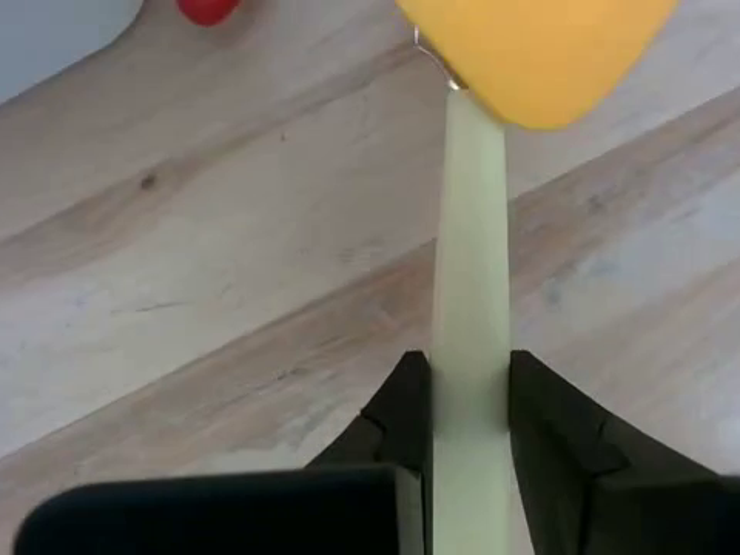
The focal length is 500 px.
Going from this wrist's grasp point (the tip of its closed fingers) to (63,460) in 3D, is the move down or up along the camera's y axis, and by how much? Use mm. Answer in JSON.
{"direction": "down", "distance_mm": 29}

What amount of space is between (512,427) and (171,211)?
0.09 m

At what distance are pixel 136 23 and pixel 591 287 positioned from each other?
0.423ft

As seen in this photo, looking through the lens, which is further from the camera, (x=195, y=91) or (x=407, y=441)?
(x=195, y=91)

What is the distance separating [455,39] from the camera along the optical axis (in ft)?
0.30

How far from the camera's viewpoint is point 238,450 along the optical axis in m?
0.14

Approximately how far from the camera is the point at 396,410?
0.250 feet

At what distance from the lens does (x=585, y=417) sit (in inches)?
2.75

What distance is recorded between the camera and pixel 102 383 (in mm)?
137

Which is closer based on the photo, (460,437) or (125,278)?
(460,437)

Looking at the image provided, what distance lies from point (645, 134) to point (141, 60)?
0.12 metres

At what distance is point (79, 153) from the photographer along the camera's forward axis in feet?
0.40

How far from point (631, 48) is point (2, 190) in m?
0.14

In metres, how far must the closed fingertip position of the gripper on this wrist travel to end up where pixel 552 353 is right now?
0.04

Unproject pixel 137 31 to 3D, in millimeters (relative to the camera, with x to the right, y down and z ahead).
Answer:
(-51, -55, 117)

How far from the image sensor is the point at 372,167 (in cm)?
12.5

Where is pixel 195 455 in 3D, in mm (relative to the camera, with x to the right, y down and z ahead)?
(-48, 49, 142)

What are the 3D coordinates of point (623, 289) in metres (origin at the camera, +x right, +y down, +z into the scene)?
(0.072, 0.003, 0.134)

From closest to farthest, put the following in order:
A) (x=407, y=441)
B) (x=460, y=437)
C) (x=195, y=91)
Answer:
(x=407, y=441)
(x=460, y=437)
(x=195, y=91)

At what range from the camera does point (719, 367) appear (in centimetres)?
14.1

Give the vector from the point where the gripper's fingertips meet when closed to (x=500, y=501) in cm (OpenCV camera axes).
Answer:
(0.2, 2.1, -1.8)

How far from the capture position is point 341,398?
0.14 m

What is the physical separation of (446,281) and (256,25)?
7.4 cm

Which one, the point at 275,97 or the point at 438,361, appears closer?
the point at 438,361

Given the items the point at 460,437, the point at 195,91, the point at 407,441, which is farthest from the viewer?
the point at 195,91

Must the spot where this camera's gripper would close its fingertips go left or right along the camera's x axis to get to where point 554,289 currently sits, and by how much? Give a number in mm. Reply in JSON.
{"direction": "right", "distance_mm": 29}

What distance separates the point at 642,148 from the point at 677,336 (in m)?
0.06
